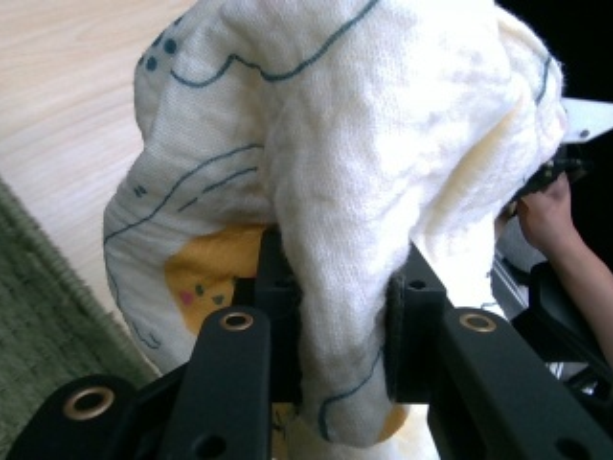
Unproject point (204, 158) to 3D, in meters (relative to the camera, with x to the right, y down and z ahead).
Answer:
(-0.024, -0.017, 0.096)

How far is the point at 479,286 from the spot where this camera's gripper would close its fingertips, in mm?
44

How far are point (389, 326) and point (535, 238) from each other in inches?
19.90

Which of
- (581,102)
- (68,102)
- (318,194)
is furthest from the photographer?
(581,102)

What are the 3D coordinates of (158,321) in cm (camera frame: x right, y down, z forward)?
(-4.7, 2.8, 12.9)

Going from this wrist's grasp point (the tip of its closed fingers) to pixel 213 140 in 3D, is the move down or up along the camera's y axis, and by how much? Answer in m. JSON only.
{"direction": "up", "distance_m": 0.028}

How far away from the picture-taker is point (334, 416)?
0.275 ft

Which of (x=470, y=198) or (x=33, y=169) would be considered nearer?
(x=470, y=198)

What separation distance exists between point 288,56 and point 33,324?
0.249 m

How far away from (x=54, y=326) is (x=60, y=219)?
0.243 feet

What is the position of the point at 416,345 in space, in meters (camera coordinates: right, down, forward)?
(0.021, 0.022, 0.080)

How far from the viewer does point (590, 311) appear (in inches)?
20.38

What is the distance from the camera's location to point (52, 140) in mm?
293

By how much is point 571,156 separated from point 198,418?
0.469 meters

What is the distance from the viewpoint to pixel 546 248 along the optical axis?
51.3 cm

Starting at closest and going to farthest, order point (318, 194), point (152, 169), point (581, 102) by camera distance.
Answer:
point (318, 194)
point (152, 169)
point (581, 102)

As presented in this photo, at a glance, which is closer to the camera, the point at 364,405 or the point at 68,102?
the point at 364,405

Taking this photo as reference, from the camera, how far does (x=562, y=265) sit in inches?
20.23

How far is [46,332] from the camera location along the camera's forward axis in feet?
0.814

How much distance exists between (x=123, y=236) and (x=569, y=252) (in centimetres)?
53.3

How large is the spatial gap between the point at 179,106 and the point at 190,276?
0.050 meters

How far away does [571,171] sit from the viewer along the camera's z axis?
1.518ft

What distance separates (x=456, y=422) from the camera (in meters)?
0.070

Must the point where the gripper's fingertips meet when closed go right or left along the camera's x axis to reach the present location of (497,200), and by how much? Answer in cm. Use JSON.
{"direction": "right", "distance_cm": 4.6}

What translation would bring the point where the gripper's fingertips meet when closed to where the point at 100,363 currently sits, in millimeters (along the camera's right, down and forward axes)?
(-136, 76, 143)

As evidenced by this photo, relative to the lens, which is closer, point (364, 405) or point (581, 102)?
point (364, 405)

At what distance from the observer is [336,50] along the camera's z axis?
76 millimetres
